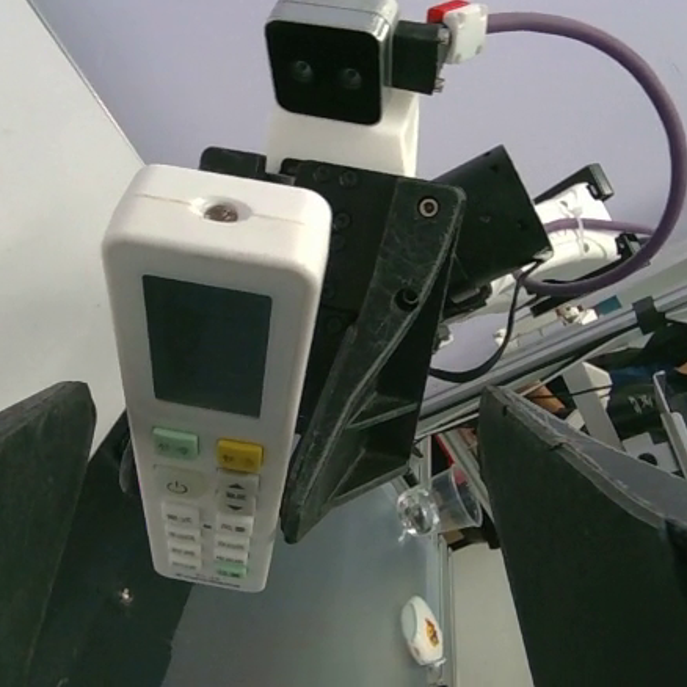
State the distance between the gripper fingertips and the white remote control located at (215, 240).
~5.5 centimeters.
